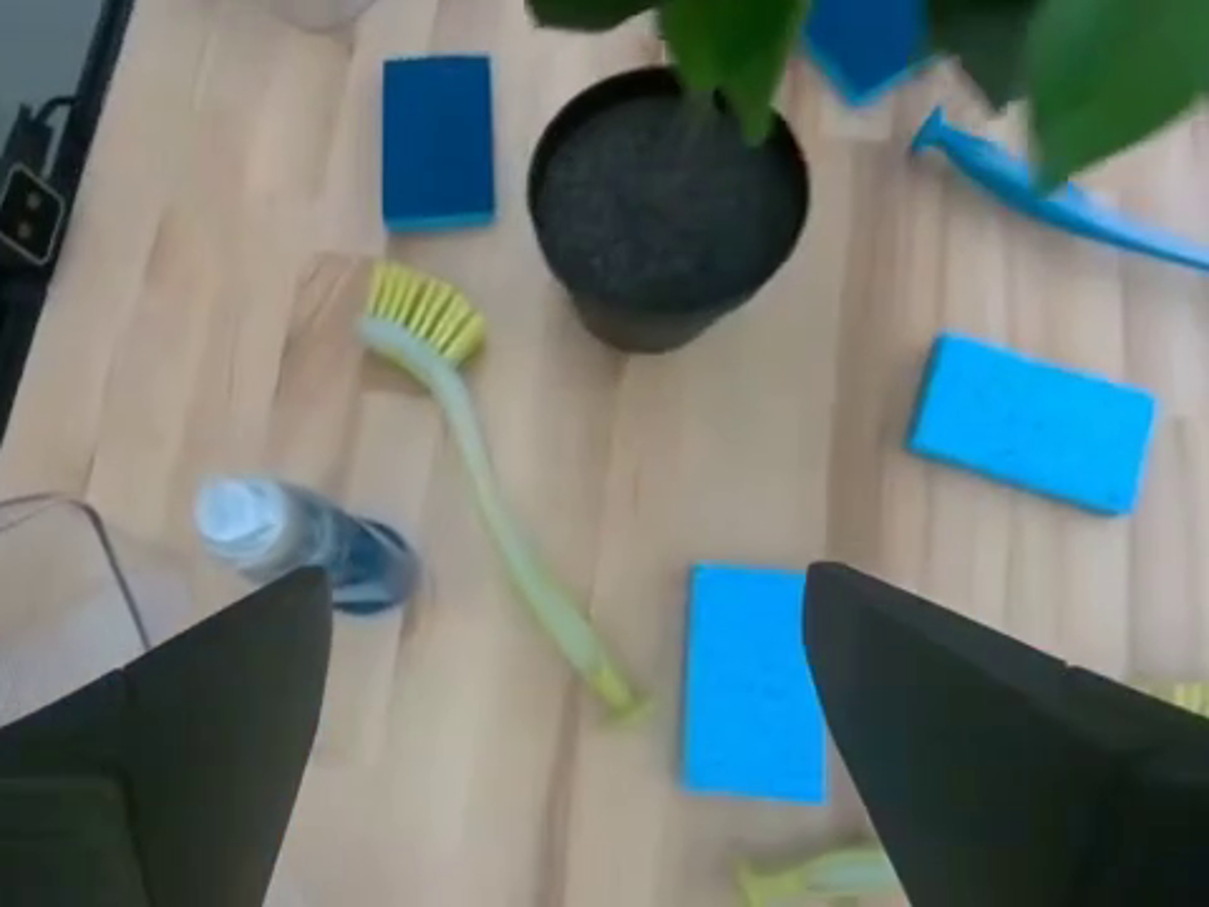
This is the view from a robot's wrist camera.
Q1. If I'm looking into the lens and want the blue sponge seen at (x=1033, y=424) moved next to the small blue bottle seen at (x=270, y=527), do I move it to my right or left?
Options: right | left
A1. right

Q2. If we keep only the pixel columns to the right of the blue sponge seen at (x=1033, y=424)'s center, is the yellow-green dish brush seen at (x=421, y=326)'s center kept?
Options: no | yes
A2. no

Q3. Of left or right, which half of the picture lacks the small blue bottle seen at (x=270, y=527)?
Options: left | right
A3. right

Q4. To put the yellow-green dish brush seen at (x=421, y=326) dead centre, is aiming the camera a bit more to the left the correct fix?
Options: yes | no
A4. yes

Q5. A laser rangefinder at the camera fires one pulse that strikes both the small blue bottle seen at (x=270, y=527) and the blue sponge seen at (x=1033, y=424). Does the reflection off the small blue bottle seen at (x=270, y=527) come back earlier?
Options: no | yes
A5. yes

